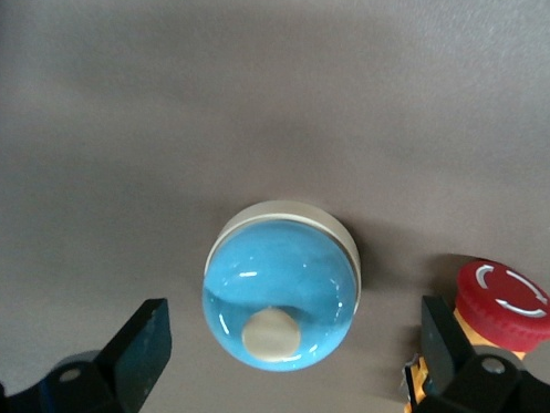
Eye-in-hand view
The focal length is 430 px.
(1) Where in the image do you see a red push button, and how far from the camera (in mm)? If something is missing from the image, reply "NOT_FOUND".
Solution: (508,301), 154mm
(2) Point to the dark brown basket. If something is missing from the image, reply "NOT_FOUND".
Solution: NOT_FOUND
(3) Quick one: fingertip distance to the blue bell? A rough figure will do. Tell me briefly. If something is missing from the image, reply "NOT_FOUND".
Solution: The fingertips are 20mm from the blue bell.
